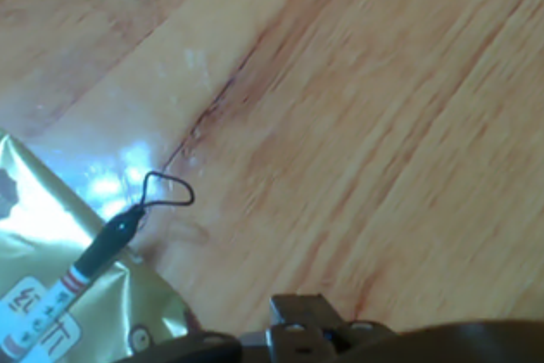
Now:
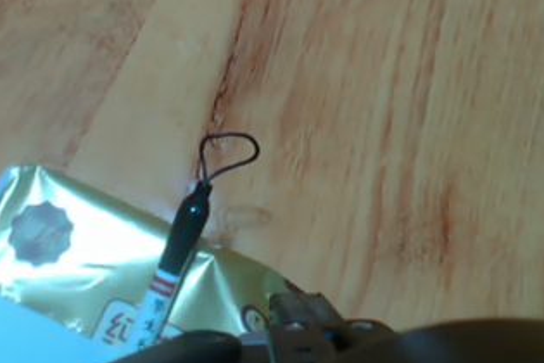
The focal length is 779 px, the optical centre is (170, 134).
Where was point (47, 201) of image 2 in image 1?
[3, 168]
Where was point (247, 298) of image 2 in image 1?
[143, 317]
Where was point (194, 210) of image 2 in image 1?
[122, 227]
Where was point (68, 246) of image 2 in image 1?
[7, 215]
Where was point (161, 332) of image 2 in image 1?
[58, 319]
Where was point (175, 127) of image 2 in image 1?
[156, 127]
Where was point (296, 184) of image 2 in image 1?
[243, 218]
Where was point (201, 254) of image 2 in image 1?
[118, 264]
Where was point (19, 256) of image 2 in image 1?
out of view
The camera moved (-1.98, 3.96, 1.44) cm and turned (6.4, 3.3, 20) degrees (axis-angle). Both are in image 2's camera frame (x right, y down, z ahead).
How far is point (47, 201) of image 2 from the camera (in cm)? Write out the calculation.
Match in image 1: (3, 168)
Lens distortion: small
Without the rotation = (3, 168) rotated by (-6.4, -3.3, -20) degrees = (-9, 320)
Parallax in y = 320 − 201 = 119 px
Pixels from centre = 320 − 134 = 186 px
Depth = (focal length × move down − pixels from centre × move ahead) / parallax = (779 × 3.96 − 186 × 1.44) / 119 = (3084.84 − 267.84) / 119 = 2817 / 119 = 23.7 cm
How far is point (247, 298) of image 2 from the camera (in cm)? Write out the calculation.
Match in image 1: (143, 317)
Lens distortion: small
Without the rotation = (143, 317) rotated by (-6.4, -3.3, -20) degrees = (179, 416)
Parallax in y = 416 − 298 = 118 px
Pixels from centre = 416 − 134 = 282 px
Depth = (focal length × move down − pixels from centre × move ahead) / parallax = (779 × 3.96 − 282 × 1.44) / 118 = (3084.84 − 406.08) / 118 = 2678.76 / 118 = 22.7 cm
